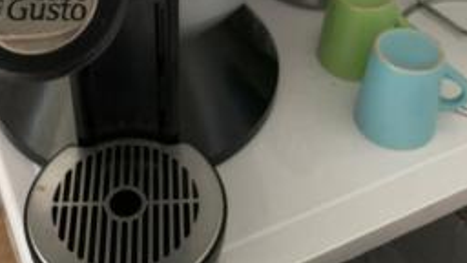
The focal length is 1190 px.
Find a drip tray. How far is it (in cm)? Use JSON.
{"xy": [126, 227], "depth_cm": 72.0}
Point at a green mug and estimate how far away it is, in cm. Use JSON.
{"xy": [356, 22], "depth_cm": 83.4}
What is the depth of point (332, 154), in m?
0.82
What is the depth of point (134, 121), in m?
0.76
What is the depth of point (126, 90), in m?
0.74
